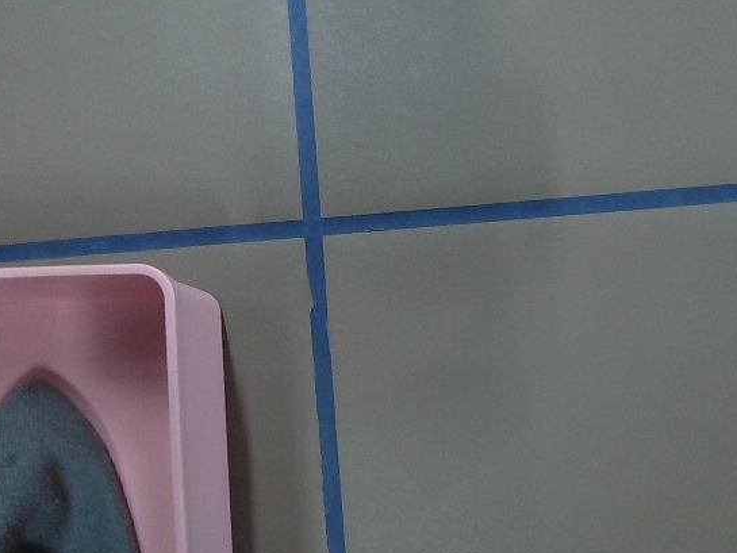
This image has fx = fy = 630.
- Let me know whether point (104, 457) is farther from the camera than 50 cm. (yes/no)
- no
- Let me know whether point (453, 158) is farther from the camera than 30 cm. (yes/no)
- yes
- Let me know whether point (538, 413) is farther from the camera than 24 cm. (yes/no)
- yes
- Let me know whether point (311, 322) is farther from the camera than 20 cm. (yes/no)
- yes
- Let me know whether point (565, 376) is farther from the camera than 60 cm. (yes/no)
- no
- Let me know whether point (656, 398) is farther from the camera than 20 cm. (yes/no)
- yes
